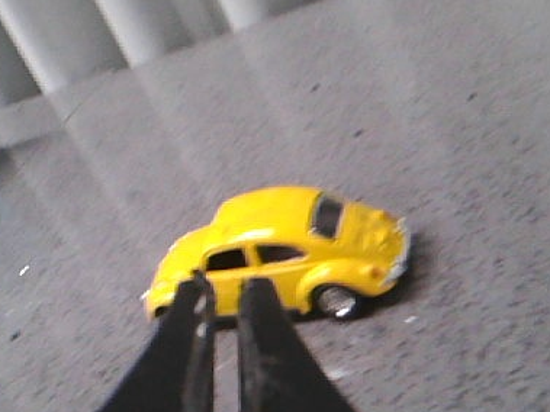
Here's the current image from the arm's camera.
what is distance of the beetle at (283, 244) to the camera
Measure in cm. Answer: 25.7 centimeters
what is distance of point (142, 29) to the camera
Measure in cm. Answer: 70.3 centimeters
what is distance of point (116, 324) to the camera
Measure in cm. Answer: 32.2 centimeters
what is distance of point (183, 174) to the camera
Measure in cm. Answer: 43.3 centimeters
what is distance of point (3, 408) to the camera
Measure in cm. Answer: 30.3 centimeters
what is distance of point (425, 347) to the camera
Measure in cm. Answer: 24.0 centimeters
